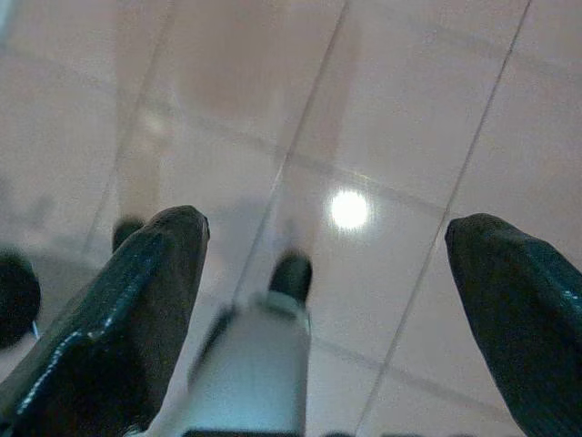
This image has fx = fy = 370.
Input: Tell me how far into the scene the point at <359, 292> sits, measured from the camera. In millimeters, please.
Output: 620
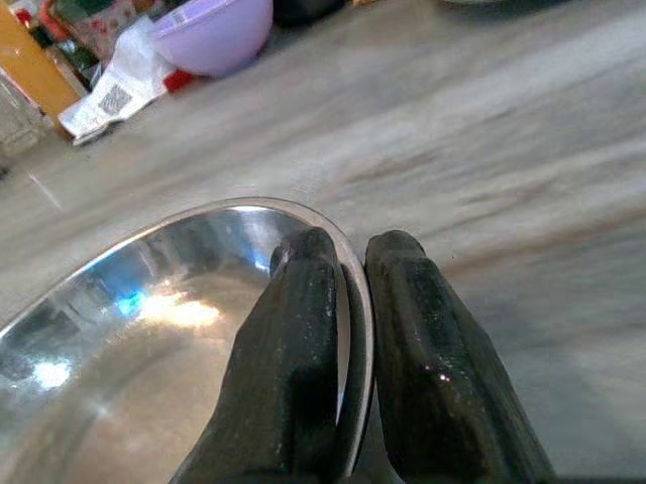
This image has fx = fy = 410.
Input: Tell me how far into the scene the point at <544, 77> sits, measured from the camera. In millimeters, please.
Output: 194
